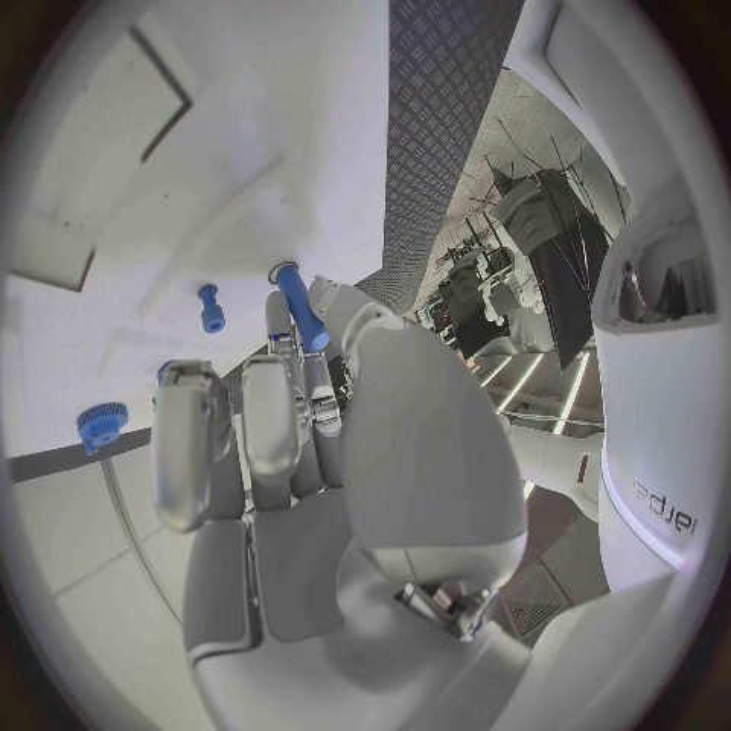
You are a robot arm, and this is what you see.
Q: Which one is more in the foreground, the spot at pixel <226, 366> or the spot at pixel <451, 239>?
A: spot at pixel <226, 366>
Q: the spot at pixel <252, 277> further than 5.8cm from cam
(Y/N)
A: Y
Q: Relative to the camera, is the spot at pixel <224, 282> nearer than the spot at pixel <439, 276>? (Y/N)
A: Y
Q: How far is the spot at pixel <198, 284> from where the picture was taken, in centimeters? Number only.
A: 9
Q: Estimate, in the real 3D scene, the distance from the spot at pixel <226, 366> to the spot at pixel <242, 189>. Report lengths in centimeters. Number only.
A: 19
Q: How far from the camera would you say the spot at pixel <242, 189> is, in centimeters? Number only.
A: 7
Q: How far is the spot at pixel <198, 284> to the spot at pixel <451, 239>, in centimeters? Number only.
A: 247
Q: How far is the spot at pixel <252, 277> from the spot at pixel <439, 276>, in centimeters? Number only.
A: 273
